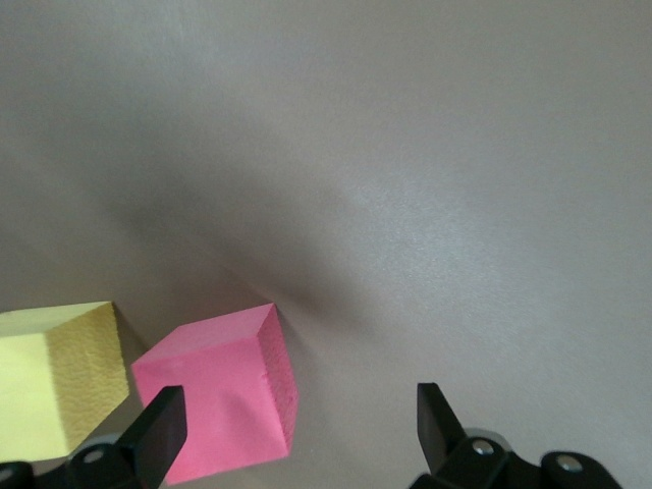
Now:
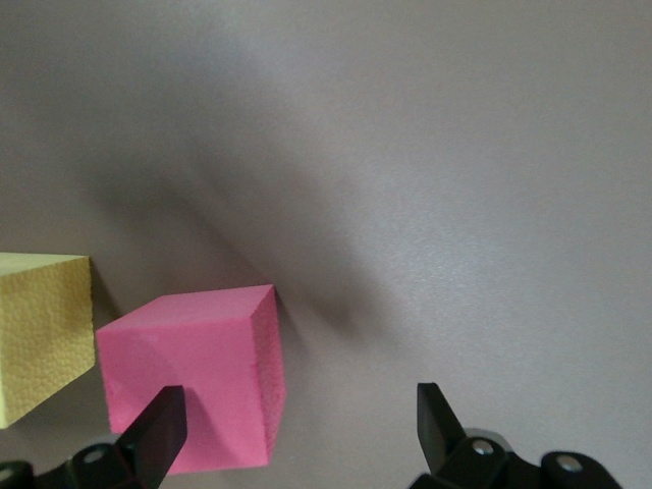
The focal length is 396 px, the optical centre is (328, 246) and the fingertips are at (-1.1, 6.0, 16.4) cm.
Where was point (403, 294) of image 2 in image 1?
[388, 295]
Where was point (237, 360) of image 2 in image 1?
[251, 372]
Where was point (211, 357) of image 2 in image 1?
[229, 373]
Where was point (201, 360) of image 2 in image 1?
[220, 377]
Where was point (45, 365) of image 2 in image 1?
[90, 399]
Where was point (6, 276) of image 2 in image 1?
[50, 330]
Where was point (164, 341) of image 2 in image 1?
[187, 365]
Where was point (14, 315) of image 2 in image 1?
[61, 361]
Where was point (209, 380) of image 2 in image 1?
[229, 393]
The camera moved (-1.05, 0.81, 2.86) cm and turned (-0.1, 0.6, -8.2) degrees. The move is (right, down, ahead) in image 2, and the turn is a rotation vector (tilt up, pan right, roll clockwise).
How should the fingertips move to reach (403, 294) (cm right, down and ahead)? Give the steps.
Match in image 1: (388, 295)
Lens distortion: small
Without the rotation = (388, 295) rotated by (0.1, -0.6, 8.2) degrees = (376, 302)
Disparity in x = 376 − 403 = -27 px
Pixels from centre = 376 − 328 = 48 px
Depth = (focal length × move right − pixels from centre × move ahead) / disparity = (396 × (-1.05) − 48 × 2.86) / (-27) = (-415.8 − 137.28) / (-27) = -553.08 / (-27) = 20.5 cm
Right of the camera = (x − centre x) × depth / focal length = (403 − 328) × 20.5 / 396 = 3.9 cm
Down from the camera = (y − centre y) × depth / focal length = (294 − 246) × 20.5 / 396 = 2.5 cm
From the fingertips = (right, down, depth) − fingertips = (3.9, 2.5, 20.5) − (-1.1, 6.0, 16.4) = (5.0, -3.5, 4.1) cm
Between the fingers? no
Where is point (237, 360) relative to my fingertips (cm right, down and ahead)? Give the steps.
Match in image 1: (251, 372)
Lens distortion: small
Without the rotation = (251, 372) rotated by (0.1, -0.6, 8.2) degrees = (230, 359)
Disparity in x = 230 − 237 = -7 px, too small to triangulate
Depth by eye ≈ 14.7 cm
Right of the camera = (x − centre x) × depth / focal length = (237 − 328) × 14.7 / 396 = -3.4 cm
Down from the camera = (y − centre y) × depth / focal length = (360 − 246) × 14.7 / 396 = 4.2 cm
From the fingertips = (right, down, depth) − fingertips = (-3.4, 4.2, 14.7) − (-1.1, 6.0, 16.4) = (-2.3, -1.8, -1.7) cm
Between the fingers? no
